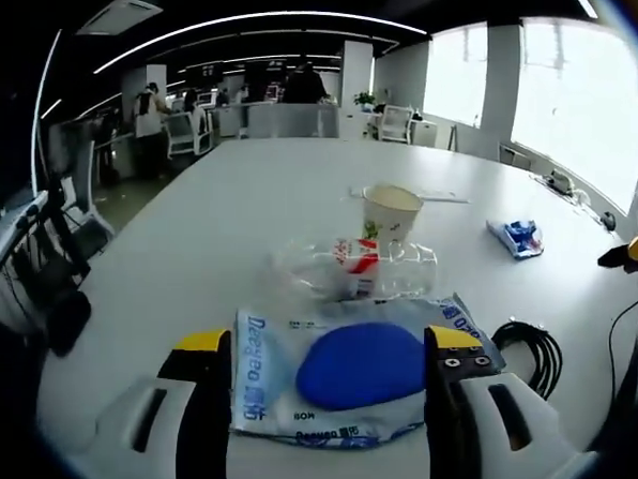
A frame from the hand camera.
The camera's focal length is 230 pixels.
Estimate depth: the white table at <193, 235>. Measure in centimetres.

Roughly 30.9 centimetres.

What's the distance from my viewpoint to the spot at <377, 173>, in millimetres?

Close to 558 millimetres.

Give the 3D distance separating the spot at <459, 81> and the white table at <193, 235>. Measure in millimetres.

About 4027 millimetres.

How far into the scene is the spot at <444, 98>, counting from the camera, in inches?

Close to 113.5 inches.

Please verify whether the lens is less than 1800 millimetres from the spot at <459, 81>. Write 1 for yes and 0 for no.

0

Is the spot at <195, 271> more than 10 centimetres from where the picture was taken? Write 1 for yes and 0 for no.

1

